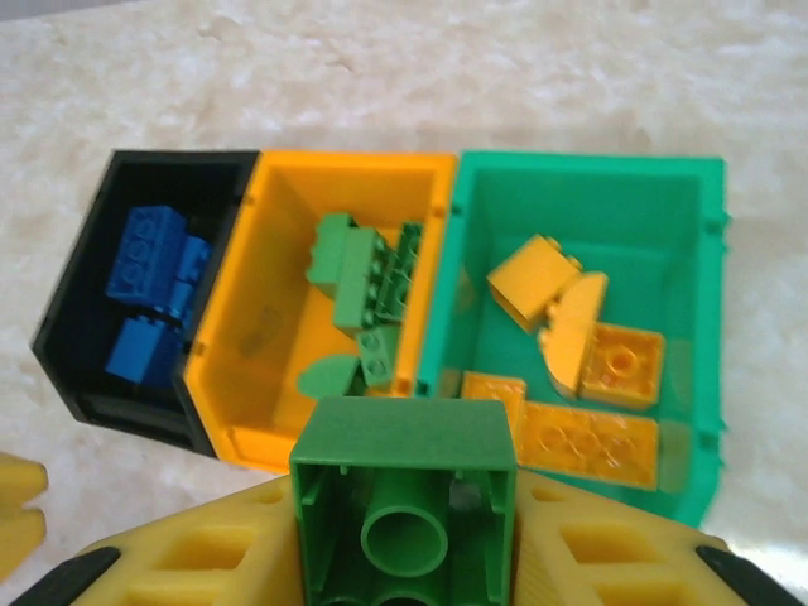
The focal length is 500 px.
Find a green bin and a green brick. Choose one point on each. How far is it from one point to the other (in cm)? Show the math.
Green bin: at (581, 169), depth ~ 23.3 cm
Green brick: at (404, 443), depth ~ 7.7 cm
Difference across the image ~ 12.0 cm
Depth difference = 23.3 - 7.7 = 15.6 cm
Distance = sqrt(difference across the image**2 + depth difference**2) = sqrt(12.0**2 + 15.6**2) = 19.7 cm
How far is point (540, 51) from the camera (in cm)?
35.6
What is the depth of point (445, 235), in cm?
24.1
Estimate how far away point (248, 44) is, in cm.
45.1
